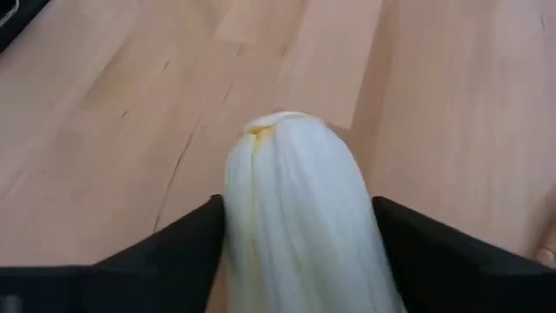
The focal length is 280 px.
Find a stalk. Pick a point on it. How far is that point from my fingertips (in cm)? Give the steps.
Where the fingertips would meet: pixel (303, 206), depth ≈ 10.9 cm
Stalk: pixel (295, 200), depth ≈ 8.7 cm
Forward = object depth - fingertip depth = 8.7 - 10.9 = -2.2 cm
Right of the fingertips ≈ -0.4 cm
Down from the fingertips ≈ -0.6 cm
Distance = √(forward² + right² + down²) = √((-2.2)² + (-0.4)² + (-0.6)²) = 2.3 cm
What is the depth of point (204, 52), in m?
0.160
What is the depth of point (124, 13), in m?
0.168
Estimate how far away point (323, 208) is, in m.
0.086
